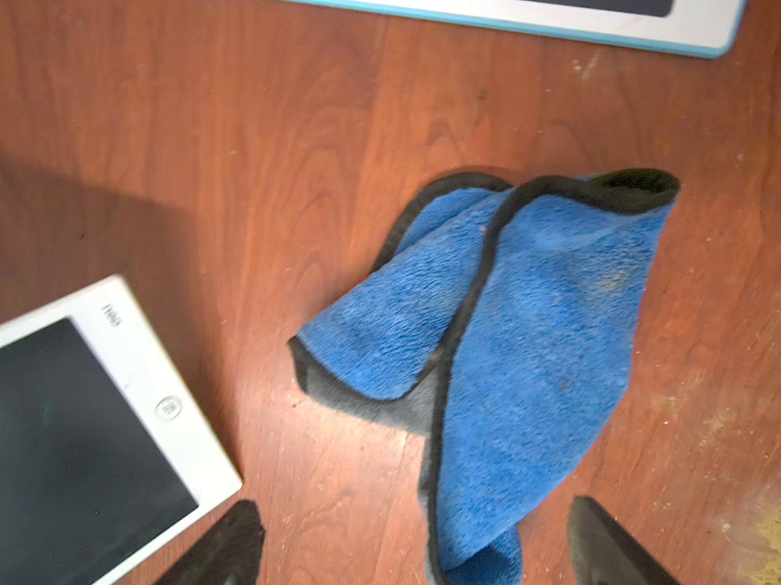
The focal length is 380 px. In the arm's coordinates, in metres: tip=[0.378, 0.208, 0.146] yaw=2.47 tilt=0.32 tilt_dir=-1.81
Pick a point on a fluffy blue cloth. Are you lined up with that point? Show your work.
Fluffy blue cloth: pixel (476, 349)
Spot straight below the gripper: (452, 379)
Offset right in the picture ≈ 0.010 m
Offset up in the picture ≈ 0.016 m
Picture right, in the arm's axes = (cos(yaw), sin(yaw)) = (cos(2.47), sin(2.47)) = (-0.783, 0.622)
Picture up, in the arm's axes = (-sin(yaw), cos(yaw)) = (-0.622, -0.783)
Move = offset right × picture right + offset up × picture up = 0.010 × (-0.783, 0.622) + 0.016 × (-0.622, -0.783) = (-0.018, -0.006) m
Target = tip + move = (0.378, 0.208) + (-0.018, -0.006) = (0.360, 0.202) m
Distance to move = √((-0.018)² + (-0.006)²) = 0.019 m
Lined up (within 0.02 m)? 0.019 < 0.02, so yes
